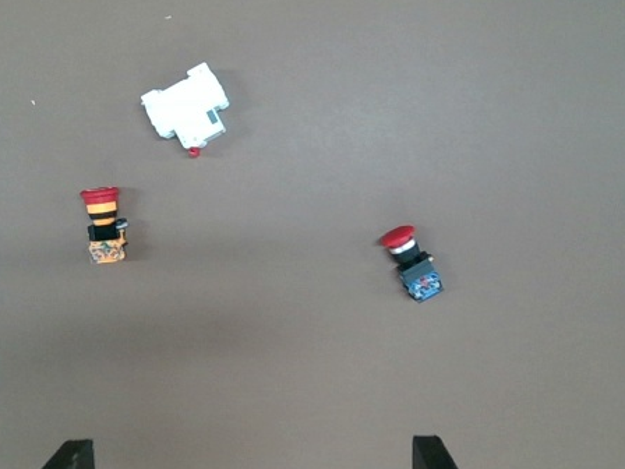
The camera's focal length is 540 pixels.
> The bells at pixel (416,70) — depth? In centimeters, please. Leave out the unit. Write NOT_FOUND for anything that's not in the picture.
NOT_FOUND
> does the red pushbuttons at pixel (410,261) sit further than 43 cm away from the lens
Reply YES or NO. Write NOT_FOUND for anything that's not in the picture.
YES
